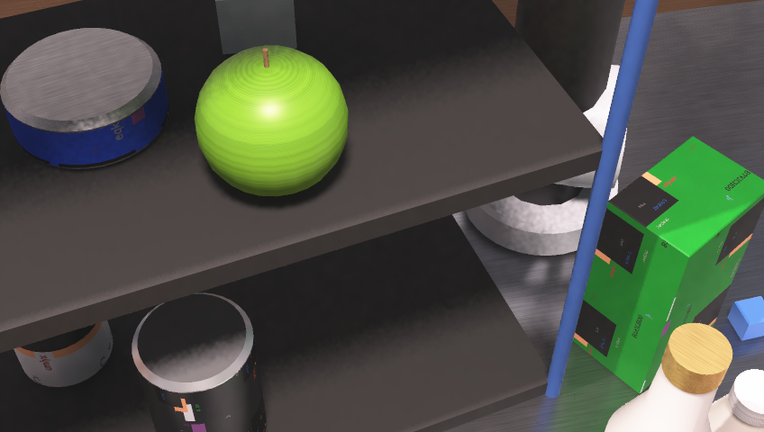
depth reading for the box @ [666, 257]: 0.635 m
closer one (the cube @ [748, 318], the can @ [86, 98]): the can
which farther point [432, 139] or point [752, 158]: point [752, 158]
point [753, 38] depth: 1.016 m
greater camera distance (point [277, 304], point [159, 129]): point [277, 304]
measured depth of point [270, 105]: 0.475 m
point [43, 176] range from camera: 0.535 m
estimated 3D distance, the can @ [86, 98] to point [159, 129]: 0.043 m
